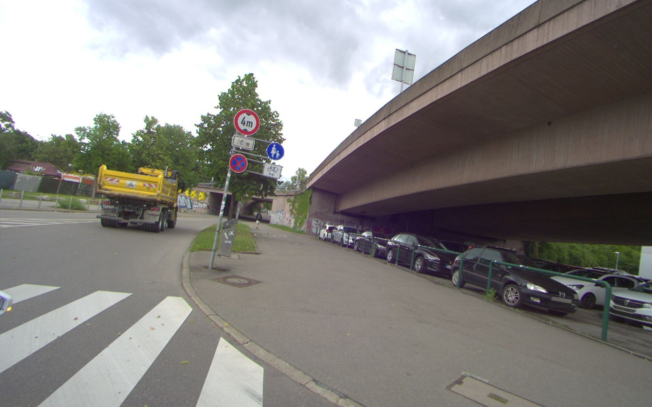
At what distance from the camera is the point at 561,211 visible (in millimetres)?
23811

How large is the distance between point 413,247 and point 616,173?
7.41 m

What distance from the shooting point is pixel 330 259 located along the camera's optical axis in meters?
12.9

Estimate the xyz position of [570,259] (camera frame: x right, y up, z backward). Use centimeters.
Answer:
(4292, -795, -5921)

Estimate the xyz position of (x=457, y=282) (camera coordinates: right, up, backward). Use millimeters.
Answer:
(4156, -2158, -10724)

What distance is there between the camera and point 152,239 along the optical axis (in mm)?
13569

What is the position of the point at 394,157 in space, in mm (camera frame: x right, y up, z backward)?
(4427, 3522, -22084)

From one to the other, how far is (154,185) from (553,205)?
2608cm

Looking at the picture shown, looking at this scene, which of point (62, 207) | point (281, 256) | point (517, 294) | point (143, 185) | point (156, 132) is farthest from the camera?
point (156, 132)

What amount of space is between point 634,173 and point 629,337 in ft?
23.3

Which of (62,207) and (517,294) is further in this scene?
(62,207)

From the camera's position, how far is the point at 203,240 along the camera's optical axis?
1309 cm

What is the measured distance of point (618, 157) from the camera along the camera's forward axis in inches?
427

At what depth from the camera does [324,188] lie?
131 feet

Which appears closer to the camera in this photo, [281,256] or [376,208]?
[281,256]

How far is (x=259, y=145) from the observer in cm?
1905

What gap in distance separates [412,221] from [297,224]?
1623cm

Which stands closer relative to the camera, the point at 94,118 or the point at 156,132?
the point at 94,118

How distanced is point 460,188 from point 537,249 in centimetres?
3523

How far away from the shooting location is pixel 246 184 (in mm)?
19219

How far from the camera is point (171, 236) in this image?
51.5 feet

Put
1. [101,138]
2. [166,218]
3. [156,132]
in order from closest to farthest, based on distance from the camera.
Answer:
[166,218]
[101,138]
[156,132]

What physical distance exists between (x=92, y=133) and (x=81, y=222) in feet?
90.1
